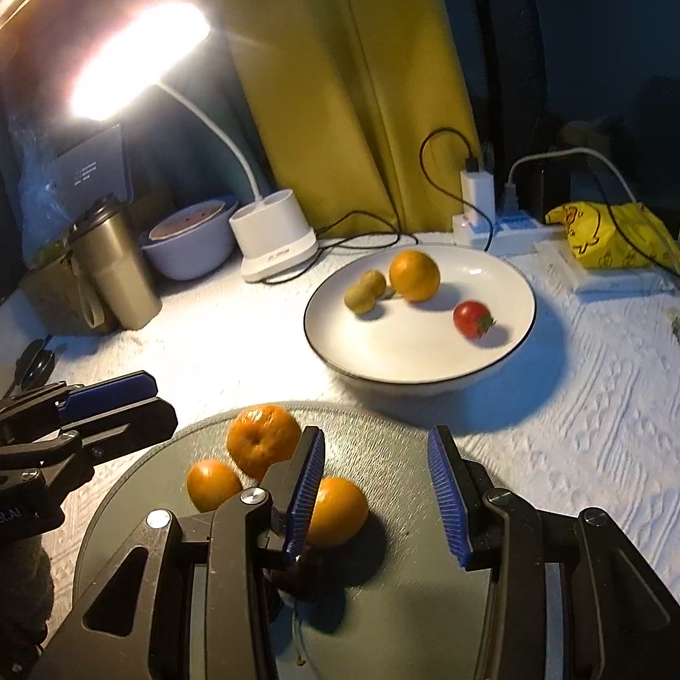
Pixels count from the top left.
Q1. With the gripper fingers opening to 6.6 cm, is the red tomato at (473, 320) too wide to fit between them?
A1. No

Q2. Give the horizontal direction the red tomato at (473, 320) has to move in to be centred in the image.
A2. Left

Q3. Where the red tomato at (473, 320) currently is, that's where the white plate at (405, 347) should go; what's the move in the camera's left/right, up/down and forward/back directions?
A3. Right 4.5 cm, up 1.8 cm, back 2.4 cm

